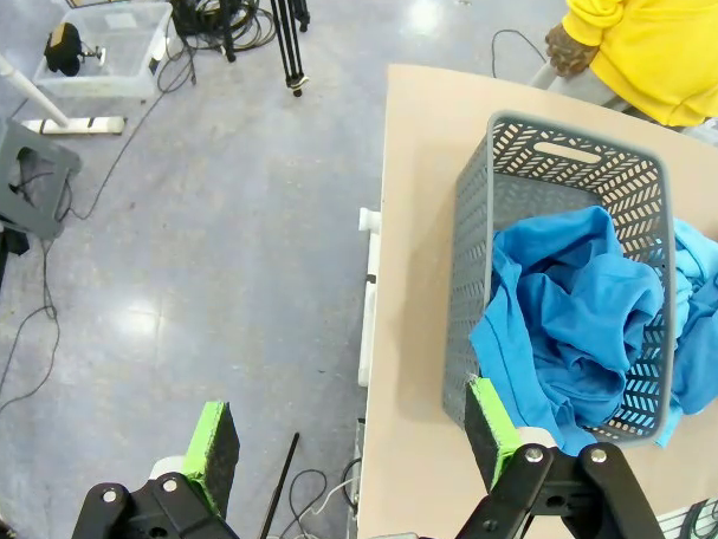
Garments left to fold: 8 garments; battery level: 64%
Operator: How far are the spot at 252,50 and the bright yellow zip hoodie at 654,45 from each other?
Robot: That's roughly 1.35 m.
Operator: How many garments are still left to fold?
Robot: 8 garments
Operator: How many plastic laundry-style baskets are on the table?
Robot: One
Operator: What's the depth of the bright yellow zip hoodie at 654,45 in this frame?
Robot: The bright yellow zip hoodie at 654,45 sits about 0.52 m away.
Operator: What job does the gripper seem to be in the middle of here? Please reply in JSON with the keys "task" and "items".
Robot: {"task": "moving clothes into or out of a basket", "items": ["blue clothes", "grey basket"]}
Operator: depth from camera for the blue garment at 571,305
Robot: Looks like 0.36 m.
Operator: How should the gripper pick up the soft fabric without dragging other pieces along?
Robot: Pinch one layer and lift slowly
